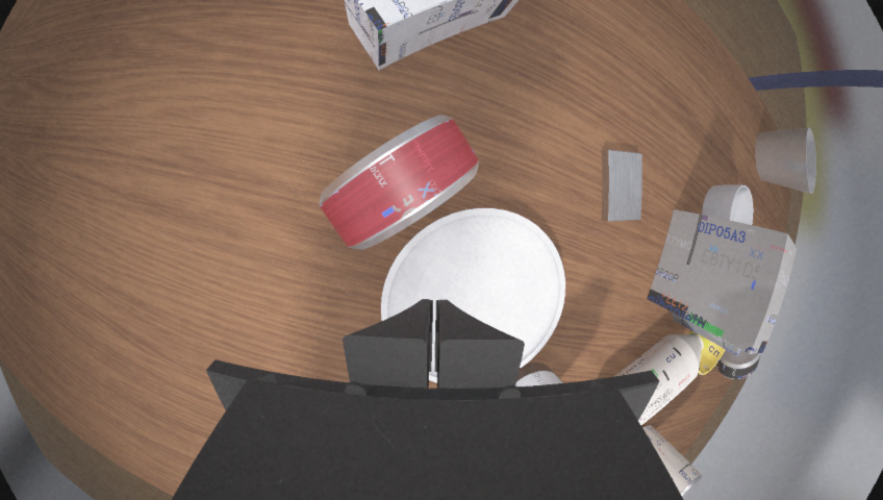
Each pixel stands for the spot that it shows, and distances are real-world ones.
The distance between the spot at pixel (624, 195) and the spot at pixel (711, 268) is 4 inches.
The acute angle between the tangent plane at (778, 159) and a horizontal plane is 85 degrees.
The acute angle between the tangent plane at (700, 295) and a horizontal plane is 90 degrees.
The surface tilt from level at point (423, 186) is 9 degrees.
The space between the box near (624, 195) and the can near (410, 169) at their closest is 5 inches.
